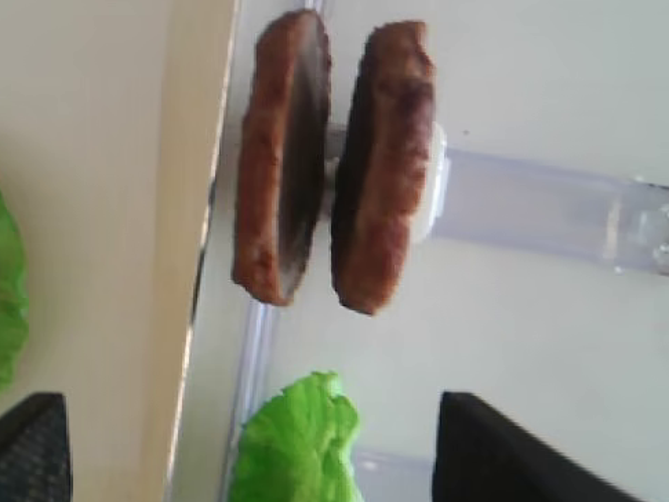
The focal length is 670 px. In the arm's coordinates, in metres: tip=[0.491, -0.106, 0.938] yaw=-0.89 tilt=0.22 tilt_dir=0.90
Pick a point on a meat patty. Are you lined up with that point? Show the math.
Meat patty: at (382, 167)
Spot straight below the gripper: (267, 296)
Error right in the image ~ 0.031 m
Error up in the image ~ 0.049 m
Image right, in the arm's axes = (cos(yaw), sin(yaw)) = (cos(-0.89), sin(-0.89)) = (0.629, -0.777)
Image up, in the arm's axes = (-sin(yaw), cos(yaw)) = (0.777, 0.629)
Move = error right * image right + error up * image up = 0.031 * (0.629, -0.777) + 0.049 * (0.777, 0.629) = (0.058, 0.007) m
Goal = tip + move = (0.491, -0.106) + (0.058, 0.007) = (0.549, -0.099) m
Distance to move = sqrt(0.058**2 + 0.007**2) = 0.058 m
Lined up (within 0.02 m)? 0.058 >= 0.02, so no
